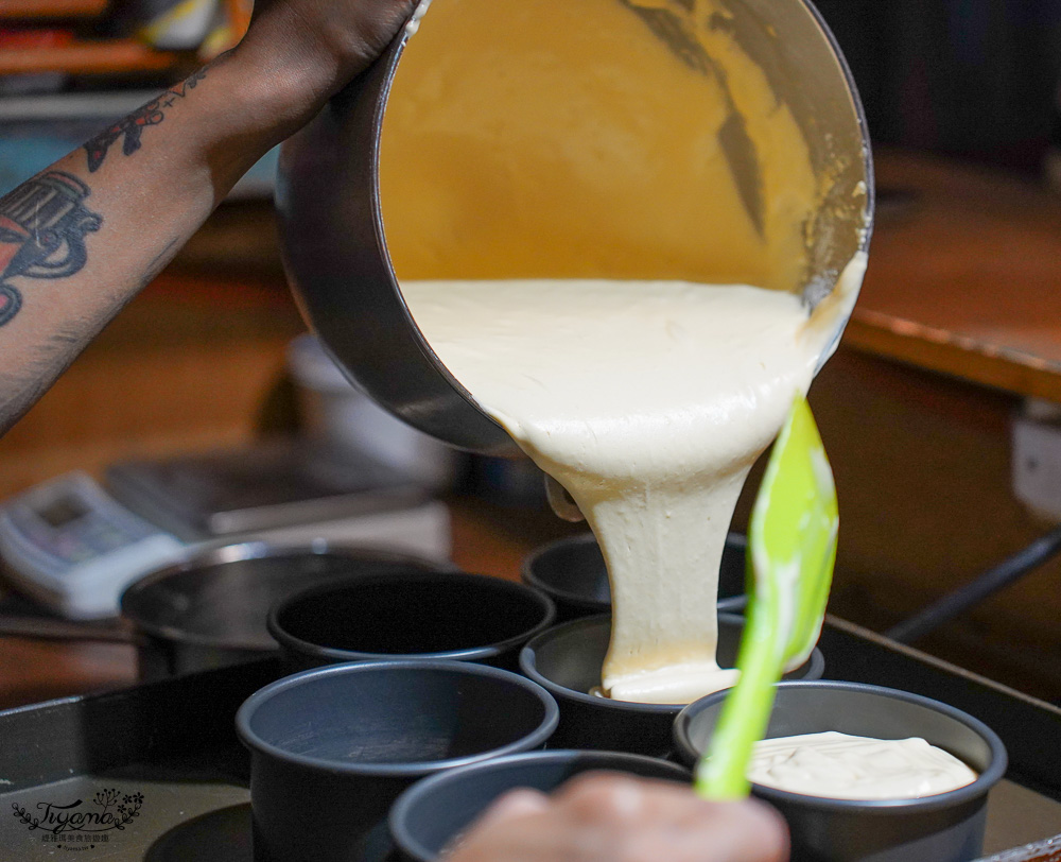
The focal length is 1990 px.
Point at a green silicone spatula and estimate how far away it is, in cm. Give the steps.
Pixel: (776, 596)
Edge pixels: (728, 796), (804, 398)
Size in the image = √((804 - 728)² + (796 - 398)²) = 405 px
True size ≈ 17.5 cm
Depth = focal length × true size / size in the image = 1990 × 17.5 / 405 = 86.0 cm
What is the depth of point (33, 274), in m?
0.991
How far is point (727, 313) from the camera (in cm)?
109.6
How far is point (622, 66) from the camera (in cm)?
110.9
